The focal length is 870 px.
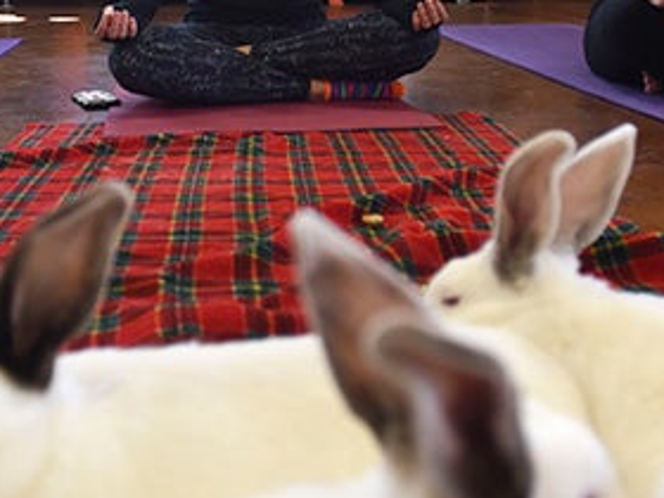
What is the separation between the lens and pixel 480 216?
1280mm

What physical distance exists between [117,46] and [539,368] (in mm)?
1702

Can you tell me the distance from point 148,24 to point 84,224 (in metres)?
1.76

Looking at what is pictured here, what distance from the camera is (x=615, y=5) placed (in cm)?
229

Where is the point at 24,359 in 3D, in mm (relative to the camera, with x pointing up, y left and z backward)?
(-60, 170, -472)

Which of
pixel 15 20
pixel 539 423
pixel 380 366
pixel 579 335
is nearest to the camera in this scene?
pixel 380 366

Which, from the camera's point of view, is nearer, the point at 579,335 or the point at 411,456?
the point at 411,456

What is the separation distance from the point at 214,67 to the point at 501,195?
1.48 meters

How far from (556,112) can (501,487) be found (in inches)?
74.2

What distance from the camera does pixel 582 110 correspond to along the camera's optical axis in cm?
215

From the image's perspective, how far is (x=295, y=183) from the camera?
1.49m

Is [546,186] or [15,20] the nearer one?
[546,186]

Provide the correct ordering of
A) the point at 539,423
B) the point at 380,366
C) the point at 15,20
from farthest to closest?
1. the point at 15,20
2. the point at 539,423
3. the point at 380,366

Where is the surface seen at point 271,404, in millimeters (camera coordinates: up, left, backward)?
(-95, 39, -551)

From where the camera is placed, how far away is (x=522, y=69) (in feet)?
8.82

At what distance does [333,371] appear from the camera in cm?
38

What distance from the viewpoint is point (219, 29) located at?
221 cm

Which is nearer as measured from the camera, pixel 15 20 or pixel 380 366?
pixel 380 366

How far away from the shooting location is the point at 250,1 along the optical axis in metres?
2.26

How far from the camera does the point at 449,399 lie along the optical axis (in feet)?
1.08

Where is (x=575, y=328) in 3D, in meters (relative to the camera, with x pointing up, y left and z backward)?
(-0.05, -0.17, -0.64)

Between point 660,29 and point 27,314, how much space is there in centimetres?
204

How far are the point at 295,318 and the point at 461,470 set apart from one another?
55 centimetres
